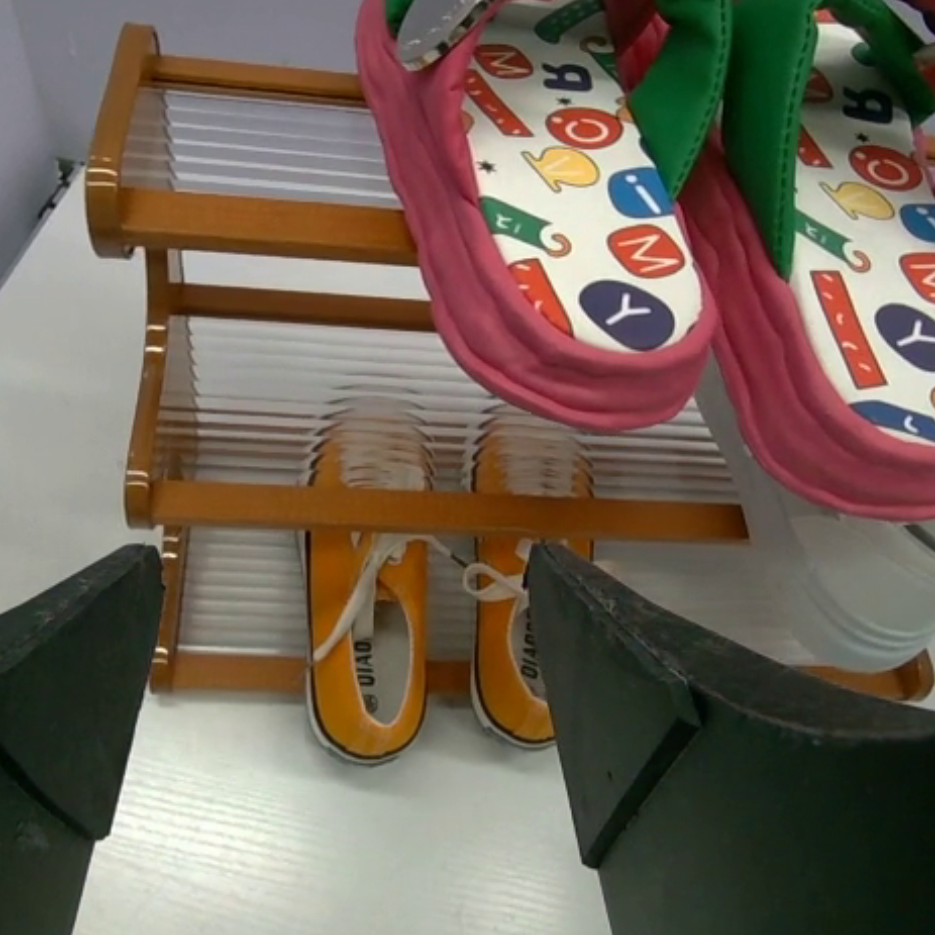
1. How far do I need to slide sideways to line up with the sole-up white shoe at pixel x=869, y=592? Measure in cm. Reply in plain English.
Roughly 21.4 centimetres to the right for the sole-up white shoe at pixel x=869, y=592.
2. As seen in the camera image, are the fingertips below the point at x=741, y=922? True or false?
False.
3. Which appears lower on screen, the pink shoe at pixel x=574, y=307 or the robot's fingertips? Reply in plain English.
The robot's fingertips are lower in the picture.
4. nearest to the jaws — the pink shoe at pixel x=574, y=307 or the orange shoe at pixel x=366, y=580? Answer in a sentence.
The pink shoe sits closer.
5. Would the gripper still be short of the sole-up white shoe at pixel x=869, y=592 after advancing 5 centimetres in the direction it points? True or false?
True
